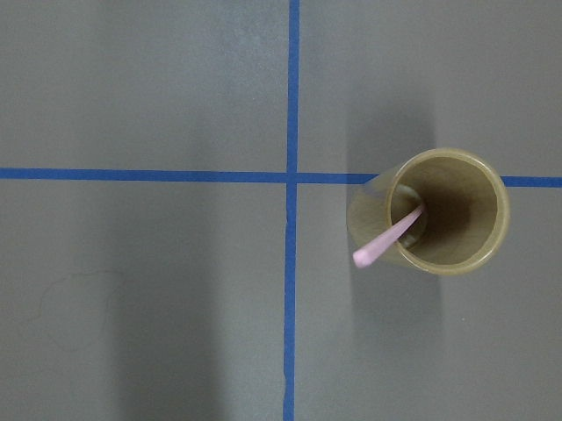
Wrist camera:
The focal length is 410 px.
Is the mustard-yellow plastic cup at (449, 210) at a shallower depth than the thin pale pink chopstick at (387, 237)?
nope
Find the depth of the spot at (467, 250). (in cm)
I'd say 28.3 centimeters.
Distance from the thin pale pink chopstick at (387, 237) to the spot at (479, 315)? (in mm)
Best guess: 224 millimeters.
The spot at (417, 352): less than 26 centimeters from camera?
nope
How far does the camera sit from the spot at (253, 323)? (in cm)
It's about 37.8 centimeters away.
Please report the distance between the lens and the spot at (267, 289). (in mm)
Depth: 380 millimeters.
